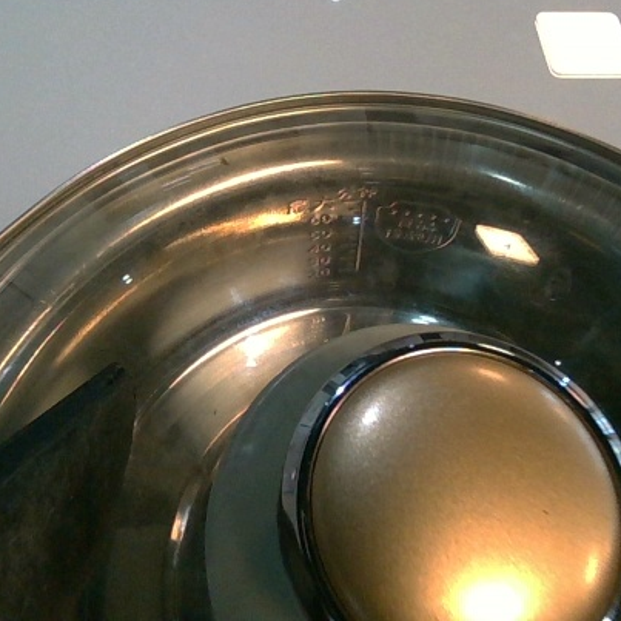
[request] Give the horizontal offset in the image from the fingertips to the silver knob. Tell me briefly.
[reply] Roughly 0.008 m to the right for the silver knob.
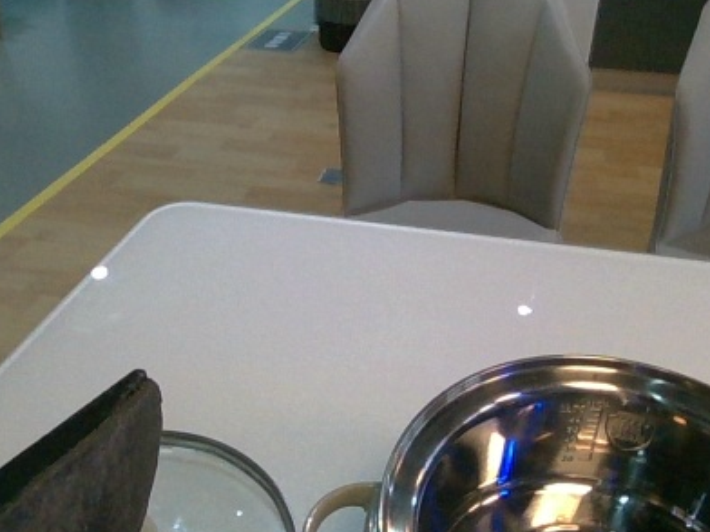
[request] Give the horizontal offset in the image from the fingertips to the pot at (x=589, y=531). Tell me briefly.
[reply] Roughly 0.112 m to the right for the pot at (x=589, y=531).
